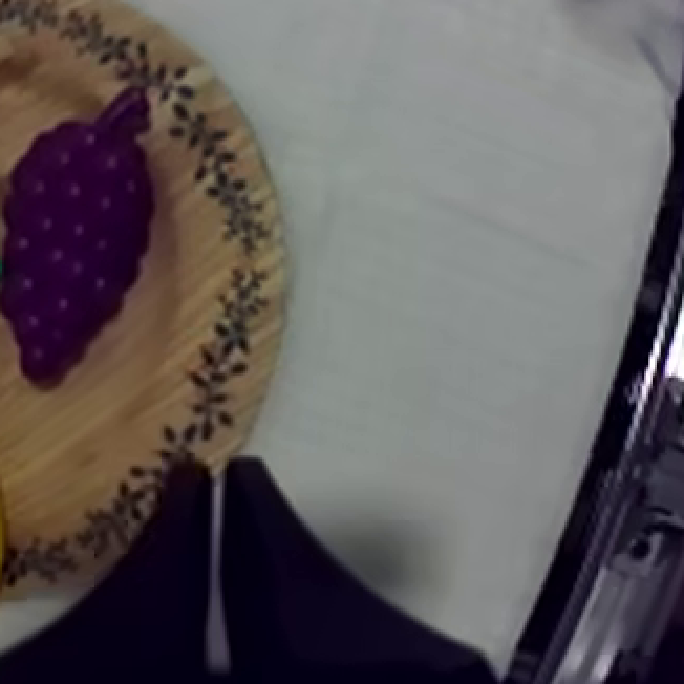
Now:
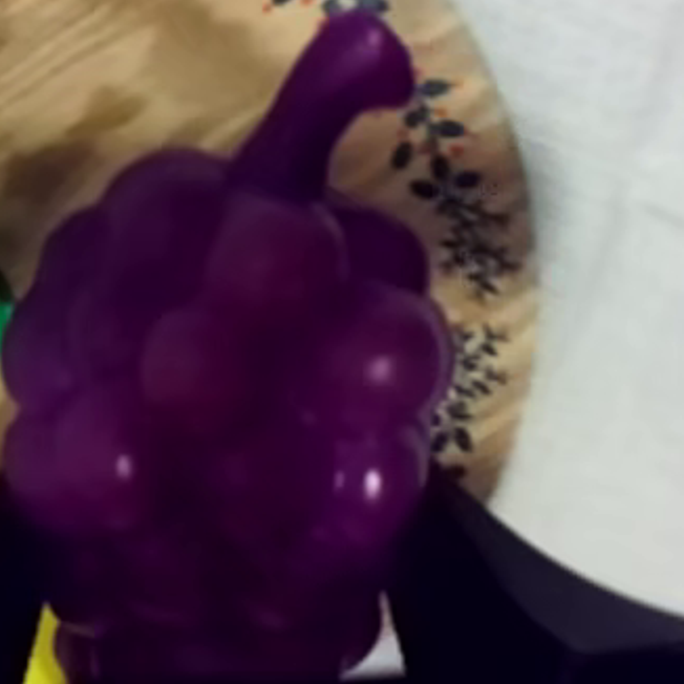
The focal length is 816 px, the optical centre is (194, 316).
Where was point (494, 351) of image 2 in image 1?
[258, 285]
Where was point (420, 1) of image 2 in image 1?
[211, 90]
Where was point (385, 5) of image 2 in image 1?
[192, 93]
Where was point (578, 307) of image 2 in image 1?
[318, 266]
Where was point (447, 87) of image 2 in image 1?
[226, 135]
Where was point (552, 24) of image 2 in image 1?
[294, 103]
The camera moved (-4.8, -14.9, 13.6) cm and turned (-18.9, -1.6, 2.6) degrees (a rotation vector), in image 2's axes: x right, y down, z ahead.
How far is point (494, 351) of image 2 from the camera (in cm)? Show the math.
Same point in image 1: (258, 285)
Lens distortion: too large to triangulate
Estimated depth ≈ 22.1 cm
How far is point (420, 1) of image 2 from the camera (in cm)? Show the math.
Same point in image 1: (211, 90)
Lens distortion: too large to triangulate
Estimated depth ≈ 19.6 cm
